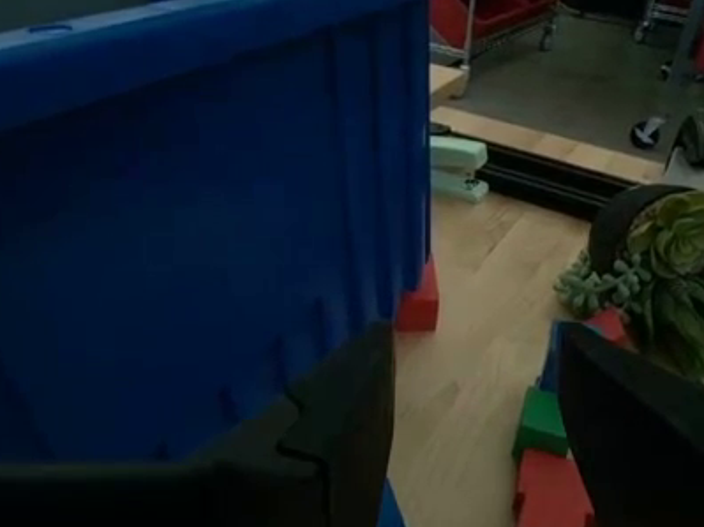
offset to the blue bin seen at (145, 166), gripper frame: 3 in left, 1 in up, 2 in forward.
